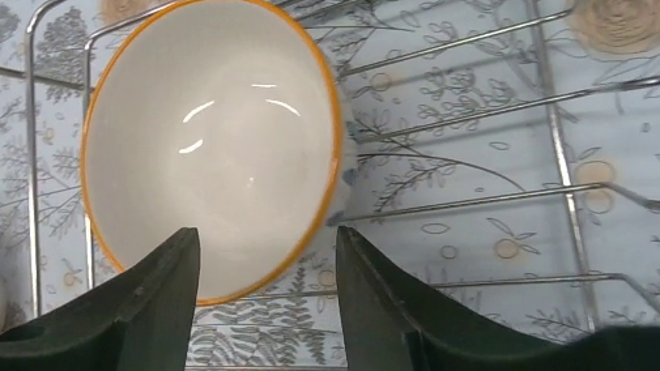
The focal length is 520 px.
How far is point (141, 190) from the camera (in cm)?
21.0
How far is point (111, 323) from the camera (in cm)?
7.9
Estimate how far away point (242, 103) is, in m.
0.201
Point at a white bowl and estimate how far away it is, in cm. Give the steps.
Position in the image: (216, 135)
Endpoints: (110, 259), (310, 40)
Size in pixels = √((310 − 110)² + (259 − 40)²) = 297 px
Physical size ≈ 10.9 cm
Distance from the camera = focal length × physical size ÷ size in pixels = 520 × 10.9 ÷ 297 = 19.1 cm
